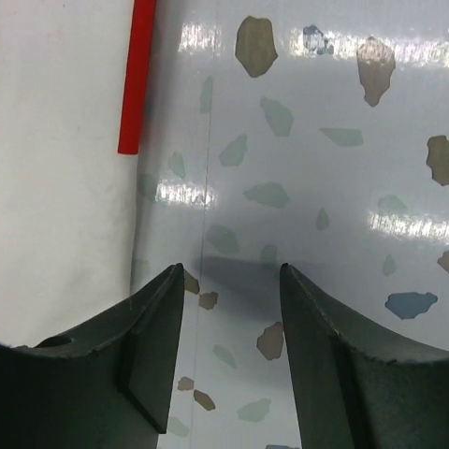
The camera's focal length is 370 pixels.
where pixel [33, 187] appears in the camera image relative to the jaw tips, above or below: above
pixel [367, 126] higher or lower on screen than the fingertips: higher
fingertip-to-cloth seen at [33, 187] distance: 9.8 cm
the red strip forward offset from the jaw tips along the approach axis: 5.2 cm
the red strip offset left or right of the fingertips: 2.9 cm to the left
